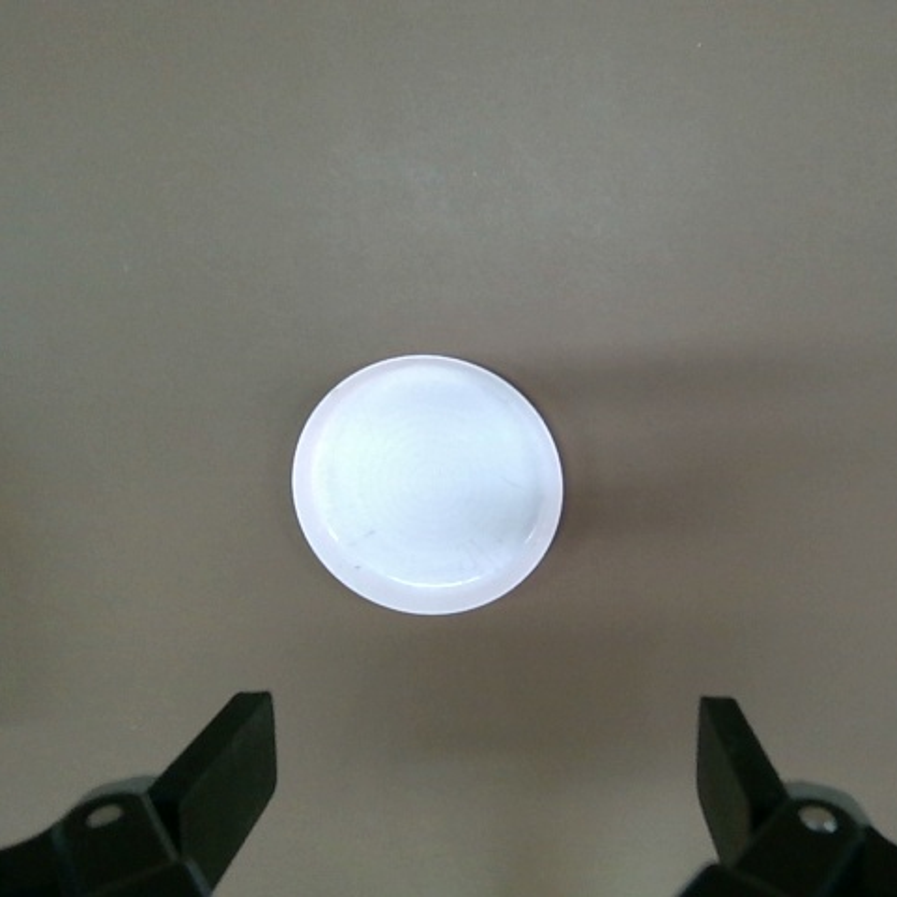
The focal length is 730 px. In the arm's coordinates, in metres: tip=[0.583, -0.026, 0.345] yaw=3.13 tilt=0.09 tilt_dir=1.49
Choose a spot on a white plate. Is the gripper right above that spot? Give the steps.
White plate: pixel (427, 475)
Where the gripper would land: (523, 434)
Error right in the image: about -0.068 m
Error up in the image: about -0.029 m
Image right, in the arm's axes = (cos(yaw), sin(yaw)) = (cos(3.13), sin(3.13)) = (-1.000, 0.012)
Image up, in the arm's axes = (-sin(yaw), cos(yaw)) = (-0.012, -1.000)
Move = error right * image right + error up * image up = -0.068 * (-1.000, 0.012) + (-0.029) * (-0.012, -1.000) = (0.068, 0.028) m
Target = tip + move = (0.583, -0.026) + (0.068, 0.028) = (0.651, 0.002) m
Distance to move = sqrt(0.068^2 + 0.028^2) = 0.074 m
Lined up (within 0.02 m)? 0.074 >= 0.02, so no
